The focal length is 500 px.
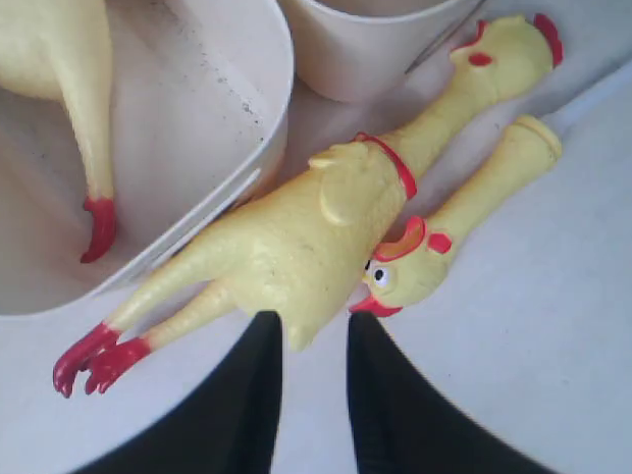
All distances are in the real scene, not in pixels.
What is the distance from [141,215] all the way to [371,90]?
174 millimetres

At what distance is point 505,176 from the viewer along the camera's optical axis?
12.14 inches

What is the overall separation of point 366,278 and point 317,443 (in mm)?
115

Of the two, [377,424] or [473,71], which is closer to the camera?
[377,424]

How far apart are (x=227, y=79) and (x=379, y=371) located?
0.30 meters

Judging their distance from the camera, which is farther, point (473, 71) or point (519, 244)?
point (519, 244)

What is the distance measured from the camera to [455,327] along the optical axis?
0.34 meters

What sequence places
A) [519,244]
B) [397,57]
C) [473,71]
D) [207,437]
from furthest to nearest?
[519,244]
[473,71]
[397,57]
[207,437]

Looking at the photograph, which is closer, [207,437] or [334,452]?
[207,437]

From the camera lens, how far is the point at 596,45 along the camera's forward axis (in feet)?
1.14

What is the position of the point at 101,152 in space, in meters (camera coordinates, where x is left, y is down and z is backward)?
(0.114, -0.045, -0.265)

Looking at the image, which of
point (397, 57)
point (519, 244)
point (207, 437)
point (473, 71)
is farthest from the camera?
point (519, 244)

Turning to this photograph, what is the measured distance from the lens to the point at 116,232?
0.34m

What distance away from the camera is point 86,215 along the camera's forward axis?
1.101 ft

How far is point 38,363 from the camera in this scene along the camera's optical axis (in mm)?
334

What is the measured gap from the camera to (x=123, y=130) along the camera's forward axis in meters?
0.34

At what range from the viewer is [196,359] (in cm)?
33.4

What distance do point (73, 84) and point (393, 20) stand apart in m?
0.17

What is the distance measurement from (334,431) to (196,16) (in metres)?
0.29

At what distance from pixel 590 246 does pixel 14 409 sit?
392 millimetres

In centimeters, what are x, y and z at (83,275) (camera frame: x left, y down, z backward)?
(13.8, 2.3, -30.0)

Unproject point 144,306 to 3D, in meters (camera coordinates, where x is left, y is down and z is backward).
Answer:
(0.087, 0.035, -0.258)

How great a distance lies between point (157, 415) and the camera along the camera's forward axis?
1.090 feet
